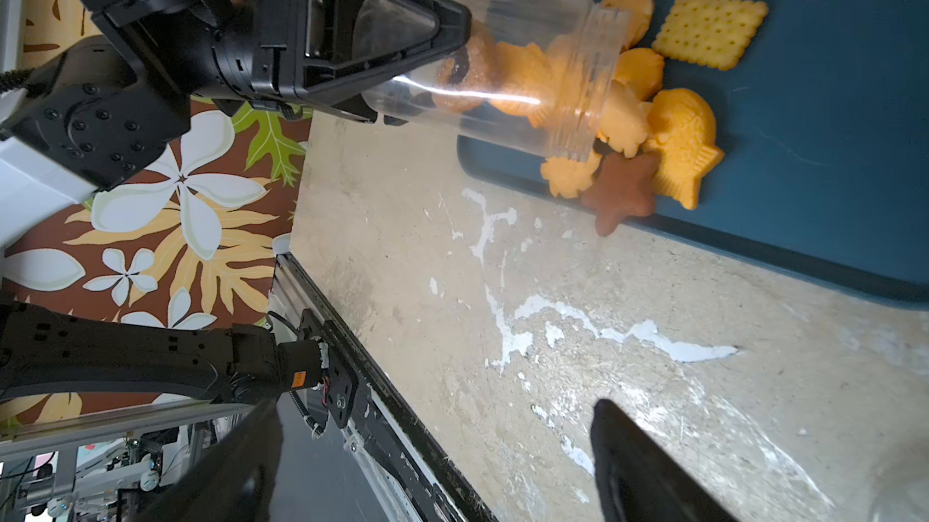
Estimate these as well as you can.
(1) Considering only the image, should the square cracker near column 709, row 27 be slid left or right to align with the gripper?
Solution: Left
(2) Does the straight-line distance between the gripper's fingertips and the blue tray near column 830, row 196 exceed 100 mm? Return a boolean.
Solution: True
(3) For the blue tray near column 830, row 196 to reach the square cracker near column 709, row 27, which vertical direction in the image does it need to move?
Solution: Up
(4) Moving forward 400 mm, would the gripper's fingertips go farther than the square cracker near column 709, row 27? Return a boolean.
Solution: True
